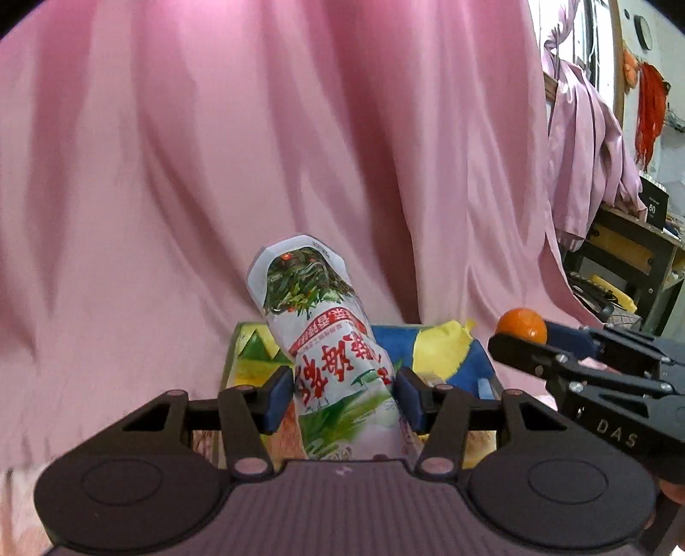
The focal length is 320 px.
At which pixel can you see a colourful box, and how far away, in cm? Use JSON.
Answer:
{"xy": [445, 351], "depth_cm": 46.3}

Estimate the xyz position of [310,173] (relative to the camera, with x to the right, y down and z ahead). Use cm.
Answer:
(-4.4, -16.3, 39.4)

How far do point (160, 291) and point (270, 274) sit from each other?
0.307 metres

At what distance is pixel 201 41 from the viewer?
8.54 inches

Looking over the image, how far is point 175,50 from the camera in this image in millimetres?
211

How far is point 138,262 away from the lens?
0.369 m

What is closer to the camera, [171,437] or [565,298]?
[171,437]

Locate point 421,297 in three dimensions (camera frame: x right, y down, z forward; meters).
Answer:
(0.114, 0.000, 0.459)

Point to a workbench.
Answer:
(634, 240)

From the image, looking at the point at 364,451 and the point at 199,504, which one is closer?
the point at 199,504

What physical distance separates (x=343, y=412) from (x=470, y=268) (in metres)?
0.435

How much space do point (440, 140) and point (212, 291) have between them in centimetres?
37.5

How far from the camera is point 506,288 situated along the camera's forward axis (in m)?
0.501

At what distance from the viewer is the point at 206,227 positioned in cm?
35.2

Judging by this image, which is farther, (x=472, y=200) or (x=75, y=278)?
(x=472, y=200)

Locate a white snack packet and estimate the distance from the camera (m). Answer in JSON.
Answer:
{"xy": [330, 342], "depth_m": 0.137}

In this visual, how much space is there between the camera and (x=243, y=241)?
35.6 centimetres

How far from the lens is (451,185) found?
0.397m

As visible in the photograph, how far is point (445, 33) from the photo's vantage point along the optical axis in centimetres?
29.6

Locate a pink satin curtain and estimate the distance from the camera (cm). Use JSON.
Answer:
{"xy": [257, 150], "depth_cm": 31.0}

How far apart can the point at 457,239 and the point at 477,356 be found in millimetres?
175
